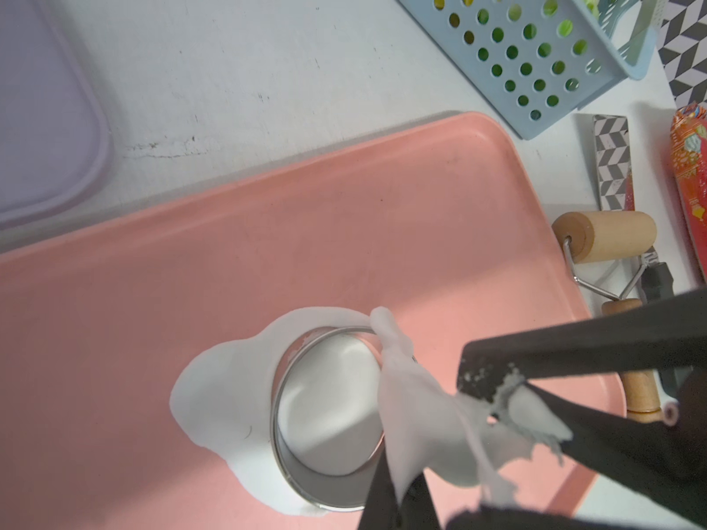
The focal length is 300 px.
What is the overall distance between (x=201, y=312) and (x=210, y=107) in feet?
0.350

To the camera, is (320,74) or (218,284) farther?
(320,74)

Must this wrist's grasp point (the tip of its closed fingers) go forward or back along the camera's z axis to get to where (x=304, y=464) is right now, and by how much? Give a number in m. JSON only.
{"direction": "forward", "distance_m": 0.058}

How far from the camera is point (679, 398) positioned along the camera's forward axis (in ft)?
0.233

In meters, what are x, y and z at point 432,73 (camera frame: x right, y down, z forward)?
(0.066, -0.145, 0.243)

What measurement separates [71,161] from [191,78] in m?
0.071

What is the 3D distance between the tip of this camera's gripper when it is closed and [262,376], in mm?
82

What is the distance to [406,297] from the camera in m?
0.192

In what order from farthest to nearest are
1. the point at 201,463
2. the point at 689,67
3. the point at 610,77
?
the point at 689,67
the point at 610,77
the point at 201,463

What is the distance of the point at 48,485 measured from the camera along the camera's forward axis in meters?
0.122

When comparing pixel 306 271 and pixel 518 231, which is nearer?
pixel 306 271

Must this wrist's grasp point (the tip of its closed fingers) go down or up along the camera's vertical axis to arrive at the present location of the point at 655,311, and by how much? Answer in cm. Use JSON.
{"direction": "up", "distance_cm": 4.5}

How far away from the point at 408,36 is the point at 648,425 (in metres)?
0.272

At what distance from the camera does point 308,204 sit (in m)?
0.182

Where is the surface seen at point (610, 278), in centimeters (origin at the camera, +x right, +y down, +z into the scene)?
(24.6, 1.2, 26.5)

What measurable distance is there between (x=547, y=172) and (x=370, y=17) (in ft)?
0.639

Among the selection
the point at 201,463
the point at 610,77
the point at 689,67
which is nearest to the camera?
the point at 201,463

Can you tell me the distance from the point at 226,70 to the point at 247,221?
8.6cm

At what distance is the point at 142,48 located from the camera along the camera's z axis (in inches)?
6.66

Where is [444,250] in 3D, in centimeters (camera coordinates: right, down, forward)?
(6.7, -0.9, 21.0)

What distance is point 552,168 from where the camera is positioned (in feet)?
0.881

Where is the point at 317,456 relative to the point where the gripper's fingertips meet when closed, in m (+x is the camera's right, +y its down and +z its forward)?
(-0.026, 0.040, 0.060)

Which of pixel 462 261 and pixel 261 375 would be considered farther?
pixel 462 261

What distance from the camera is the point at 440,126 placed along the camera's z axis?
21.9 centimetres

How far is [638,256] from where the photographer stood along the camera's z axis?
0.257 m

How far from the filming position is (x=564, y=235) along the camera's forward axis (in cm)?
23.8

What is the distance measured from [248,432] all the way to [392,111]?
8.37 inches
